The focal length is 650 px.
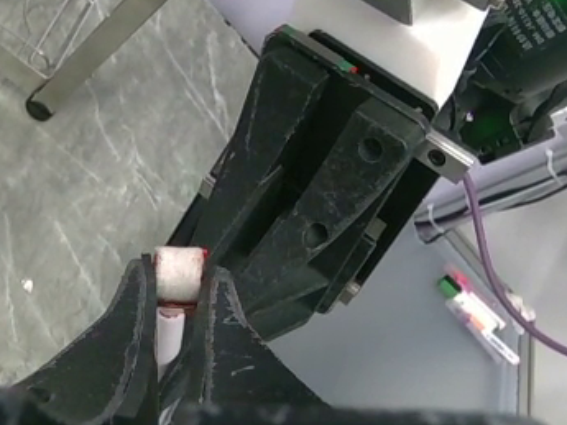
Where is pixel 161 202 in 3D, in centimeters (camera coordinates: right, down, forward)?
(-10.9, -0.9, 56.6)

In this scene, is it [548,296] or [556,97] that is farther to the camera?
[548,296]

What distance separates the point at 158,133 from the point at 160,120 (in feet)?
0.053

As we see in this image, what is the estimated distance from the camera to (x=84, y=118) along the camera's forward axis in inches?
21.07

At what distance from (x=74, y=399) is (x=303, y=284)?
167 mm

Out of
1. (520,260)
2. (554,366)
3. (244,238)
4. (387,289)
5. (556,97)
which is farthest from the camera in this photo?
(554,366)

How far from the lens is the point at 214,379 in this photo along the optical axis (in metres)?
0.081

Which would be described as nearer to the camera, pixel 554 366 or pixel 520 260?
pixel 520 260

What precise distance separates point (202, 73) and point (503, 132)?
0.420 meters

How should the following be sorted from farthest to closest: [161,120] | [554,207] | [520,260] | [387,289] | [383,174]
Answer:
[520,260] > [554,207] > [387,289] > [161,120] > [383,174]

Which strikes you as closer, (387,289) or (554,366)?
(387,289)

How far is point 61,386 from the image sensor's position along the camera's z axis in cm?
7.6

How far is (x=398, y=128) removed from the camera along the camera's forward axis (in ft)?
0.635

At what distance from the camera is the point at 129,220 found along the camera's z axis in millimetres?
531

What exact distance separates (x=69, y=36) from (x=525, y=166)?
0.551 metres

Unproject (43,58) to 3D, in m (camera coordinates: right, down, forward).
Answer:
(-0.200, -0.129, 0.516)

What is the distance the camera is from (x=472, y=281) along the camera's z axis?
3.033 feet

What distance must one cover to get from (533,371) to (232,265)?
0.863m

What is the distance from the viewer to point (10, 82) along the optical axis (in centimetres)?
49.3

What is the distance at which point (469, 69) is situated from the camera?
26.3cm

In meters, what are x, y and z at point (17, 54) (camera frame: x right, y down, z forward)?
(-0.202, -0.120, 0.469)

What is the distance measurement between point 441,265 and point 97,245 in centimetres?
53.6

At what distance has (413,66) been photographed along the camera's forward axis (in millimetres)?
204
